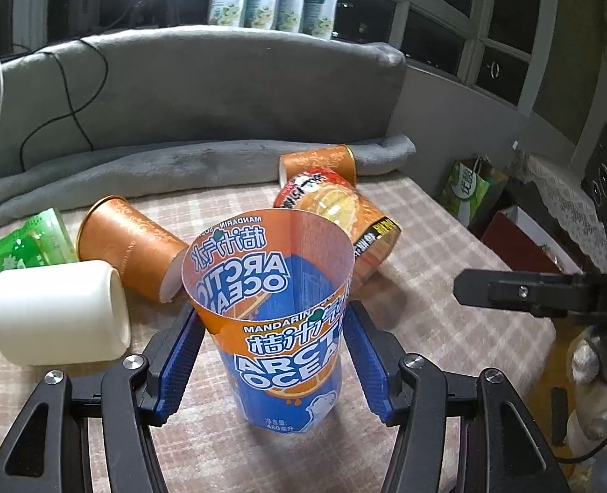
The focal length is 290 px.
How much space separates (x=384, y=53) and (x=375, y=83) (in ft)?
0.19

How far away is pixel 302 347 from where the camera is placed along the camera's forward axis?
0.09 meters

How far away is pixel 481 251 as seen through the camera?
1.124 ft

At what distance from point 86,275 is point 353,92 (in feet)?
1.39

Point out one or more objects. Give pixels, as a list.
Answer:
- cup (279, 318)

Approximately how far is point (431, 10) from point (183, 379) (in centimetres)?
175.8

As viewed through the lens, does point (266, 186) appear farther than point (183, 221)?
Yes

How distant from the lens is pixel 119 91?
0.811ft

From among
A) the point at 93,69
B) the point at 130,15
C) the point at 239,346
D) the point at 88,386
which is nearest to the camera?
the point at 88,386

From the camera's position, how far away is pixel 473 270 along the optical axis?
4.90 inches

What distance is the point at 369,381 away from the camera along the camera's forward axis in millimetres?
84

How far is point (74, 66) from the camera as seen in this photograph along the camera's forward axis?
195 millimetres

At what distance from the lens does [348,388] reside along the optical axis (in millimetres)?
191

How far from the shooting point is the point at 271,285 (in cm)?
14.2

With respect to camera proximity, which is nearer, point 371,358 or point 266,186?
point 371,358

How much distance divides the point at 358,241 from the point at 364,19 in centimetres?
134.2

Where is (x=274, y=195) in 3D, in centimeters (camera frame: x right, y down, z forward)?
(-3.6, -6.4, 35.7)

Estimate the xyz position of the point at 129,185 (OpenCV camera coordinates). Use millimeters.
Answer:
(-201, -70, 285)
